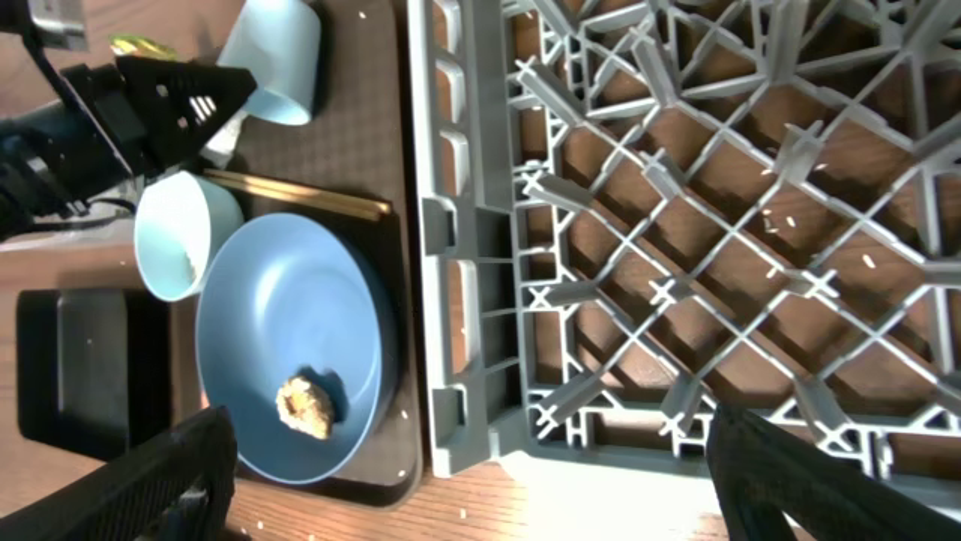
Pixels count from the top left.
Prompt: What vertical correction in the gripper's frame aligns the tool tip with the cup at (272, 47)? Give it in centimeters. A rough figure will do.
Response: It's 7 cm up.

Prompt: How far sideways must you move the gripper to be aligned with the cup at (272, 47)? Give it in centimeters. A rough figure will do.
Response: My estimate is 16 cm to the left.

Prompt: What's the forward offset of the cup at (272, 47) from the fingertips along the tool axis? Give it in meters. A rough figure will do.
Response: 0.33 m forward.

